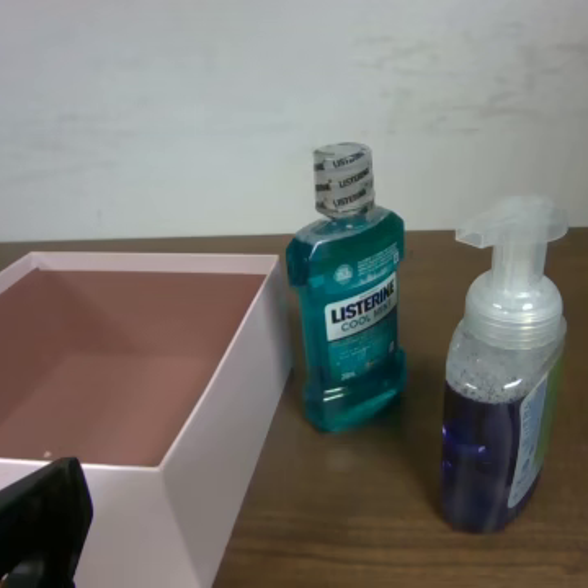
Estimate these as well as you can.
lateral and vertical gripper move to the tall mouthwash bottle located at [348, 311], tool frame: right by 0.1 inches; down by 2.6 inches
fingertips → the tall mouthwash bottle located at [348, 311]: 8.3 inches
